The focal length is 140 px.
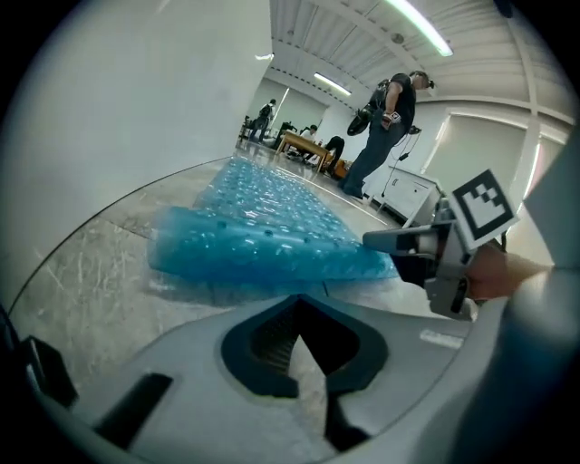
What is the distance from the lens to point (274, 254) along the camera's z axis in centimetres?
12.8

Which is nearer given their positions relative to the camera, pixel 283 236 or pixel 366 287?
pixel 283 236

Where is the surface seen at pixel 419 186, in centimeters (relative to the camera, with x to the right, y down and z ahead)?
(175.2, -61.2, 147.7)

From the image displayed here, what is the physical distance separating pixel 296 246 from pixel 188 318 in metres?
0.119

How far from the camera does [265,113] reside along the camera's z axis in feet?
10.827

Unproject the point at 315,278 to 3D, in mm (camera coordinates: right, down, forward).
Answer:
(26, 59, 157)

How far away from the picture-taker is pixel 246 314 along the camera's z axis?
0.072 meters

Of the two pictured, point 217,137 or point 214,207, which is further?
point 217,137

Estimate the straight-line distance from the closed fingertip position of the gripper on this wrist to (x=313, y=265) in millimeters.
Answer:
43

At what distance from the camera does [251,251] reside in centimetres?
11.9

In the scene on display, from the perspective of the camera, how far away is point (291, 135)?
83.15 inches

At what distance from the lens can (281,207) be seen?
0.338 m

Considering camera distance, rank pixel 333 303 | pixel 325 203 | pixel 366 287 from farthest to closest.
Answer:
pixel 325 203 > pixel 366 287 > pixel 333 303

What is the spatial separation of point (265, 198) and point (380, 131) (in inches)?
60.71

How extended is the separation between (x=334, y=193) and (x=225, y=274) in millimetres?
1055

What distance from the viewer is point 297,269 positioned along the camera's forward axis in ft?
0.462

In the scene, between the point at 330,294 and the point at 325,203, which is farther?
the point at 325,203

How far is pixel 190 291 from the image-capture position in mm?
102

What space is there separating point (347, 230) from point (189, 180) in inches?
17.52

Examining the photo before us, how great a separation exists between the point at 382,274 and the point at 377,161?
1.545 metres

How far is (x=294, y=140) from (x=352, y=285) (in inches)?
101.10

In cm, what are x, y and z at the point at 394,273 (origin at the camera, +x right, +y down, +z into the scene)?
(20.2, 8.8, 23.2)

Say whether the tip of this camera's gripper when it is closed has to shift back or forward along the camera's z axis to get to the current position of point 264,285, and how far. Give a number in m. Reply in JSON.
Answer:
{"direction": "forward", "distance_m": 0.033}

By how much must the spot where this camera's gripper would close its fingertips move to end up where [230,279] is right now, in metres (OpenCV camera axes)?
(-0.069, -0.005, 0.011)

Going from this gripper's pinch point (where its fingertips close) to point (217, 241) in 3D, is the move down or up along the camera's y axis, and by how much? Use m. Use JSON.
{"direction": "up", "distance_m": 0.043}

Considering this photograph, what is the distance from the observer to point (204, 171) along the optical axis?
33.4 centimetres

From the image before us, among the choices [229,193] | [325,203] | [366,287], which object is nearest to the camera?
[366,287]
